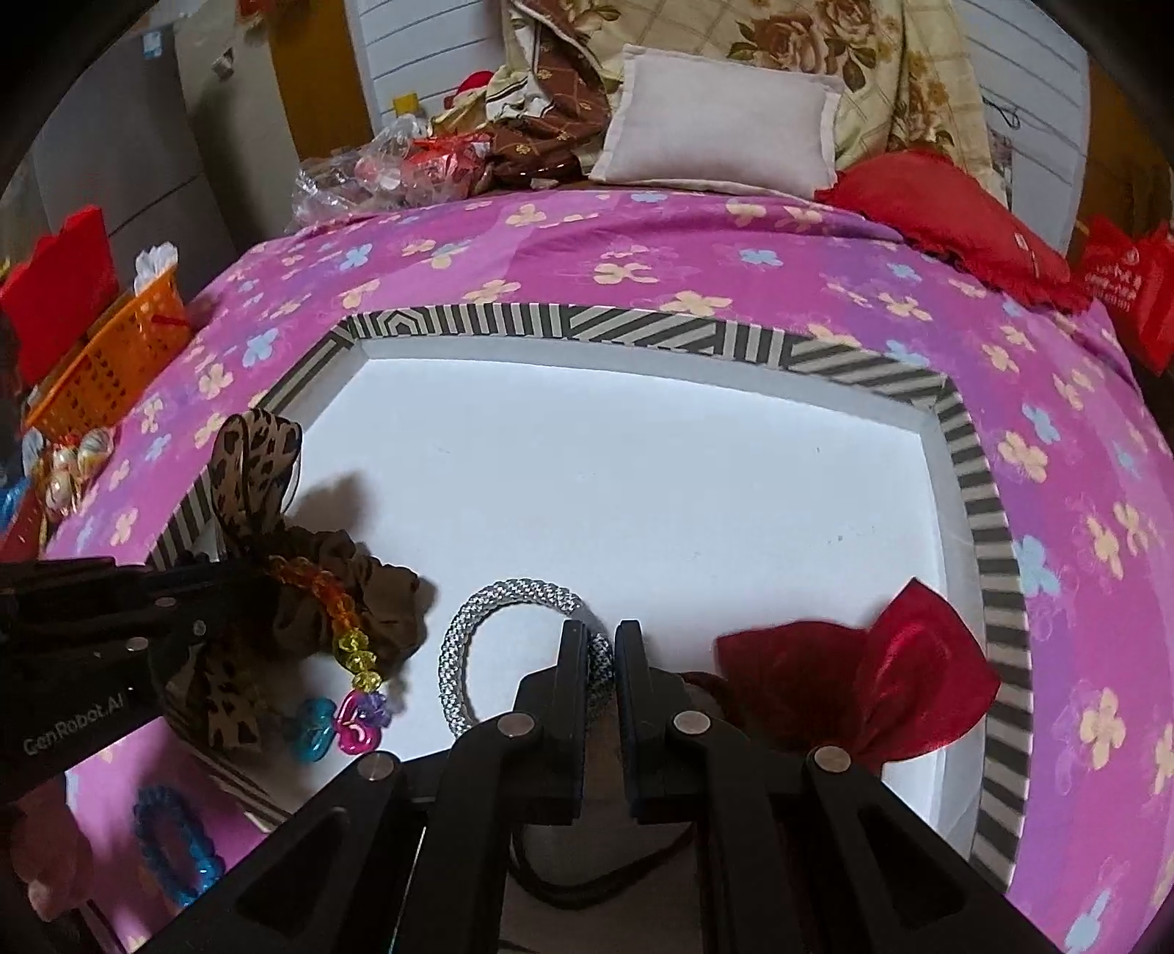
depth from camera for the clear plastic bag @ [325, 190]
572 millimeters
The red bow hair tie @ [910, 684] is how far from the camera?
93 millimeters
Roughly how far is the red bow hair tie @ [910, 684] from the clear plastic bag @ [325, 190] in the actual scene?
1014 millimeters
